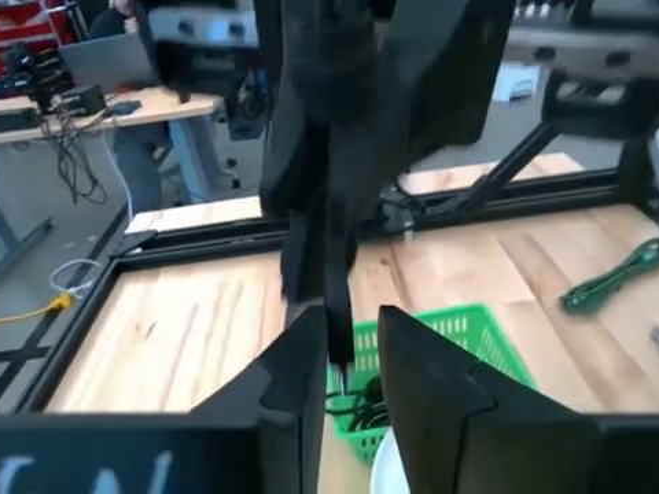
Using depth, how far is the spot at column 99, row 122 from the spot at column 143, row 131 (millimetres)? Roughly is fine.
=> 658 millimetres.
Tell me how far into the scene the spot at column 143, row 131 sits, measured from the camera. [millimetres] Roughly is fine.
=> 2340 millimetres.
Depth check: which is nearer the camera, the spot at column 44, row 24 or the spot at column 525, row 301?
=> The spot at column 525, row 301.
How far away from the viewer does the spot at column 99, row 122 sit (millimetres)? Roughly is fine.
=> 1702 millimetres.
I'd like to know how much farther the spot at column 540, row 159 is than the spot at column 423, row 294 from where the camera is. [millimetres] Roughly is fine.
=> 240 millimetres.
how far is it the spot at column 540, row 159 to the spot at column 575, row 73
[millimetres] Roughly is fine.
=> 681 millimetres.
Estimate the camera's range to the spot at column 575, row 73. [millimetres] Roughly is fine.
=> 144 millimetres.
